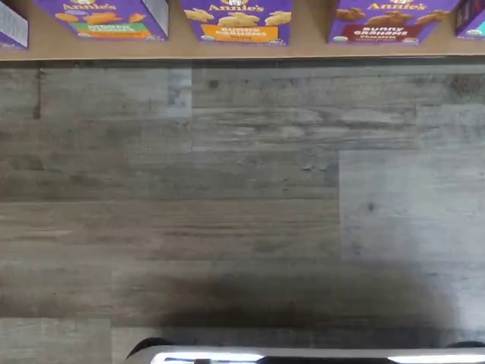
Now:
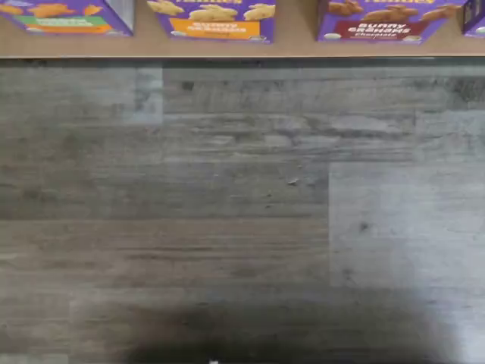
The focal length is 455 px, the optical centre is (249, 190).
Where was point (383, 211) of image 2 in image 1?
[388, 193]
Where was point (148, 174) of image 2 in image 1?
[180, 161]
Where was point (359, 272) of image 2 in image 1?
[366, 247]
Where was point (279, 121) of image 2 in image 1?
[294, 114]
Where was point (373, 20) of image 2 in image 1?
[375, 24]
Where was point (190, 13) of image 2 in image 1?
[219, 19]
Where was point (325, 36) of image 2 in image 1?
[334, 39]
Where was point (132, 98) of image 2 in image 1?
[165, 95]
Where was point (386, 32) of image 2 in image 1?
[387, 34]
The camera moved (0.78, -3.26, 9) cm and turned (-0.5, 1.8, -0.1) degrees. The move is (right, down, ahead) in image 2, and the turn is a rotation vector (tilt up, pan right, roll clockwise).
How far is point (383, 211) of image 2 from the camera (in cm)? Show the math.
Match in image 1: (388, 193)
Lens distortion: small
With the camera's turn undone = (388, 193) rotated by (0.5, -1.8, 0.1) degrees = (373, 189)
Disparity in y = 189 - 211 = -22 px
Pixels from centre = 189 - 190 = -1 px
Depth = (focal length * move down - pixels from centre * move ahead) / disparity = (455 * (-3.26) - (-1) * 9) / (-22) = (-1483.3 - (-9)) / (-22) = -1474.3 / (-22) = 67.0 cm
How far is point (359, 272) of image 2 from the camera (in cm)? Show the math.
Match in image 1: (366, 247)
Lens distortion: small
With the camera's turn undone = (366, 247) rotated by (0.5, -1.8, 0.1) degrees = (351, 243)
Disparity in y = 243 - 272 = -29 px
Pixels from centre = 243 - 190 = 53 px
Depth = (focal length * move down - pixels from centre * move ahead) / disparity = (455 * (-3.26) - 53 * 9) / (-29) = (-1483.3 - 477) / (-29) = -1960.3 / (-29) = 67.6 cm
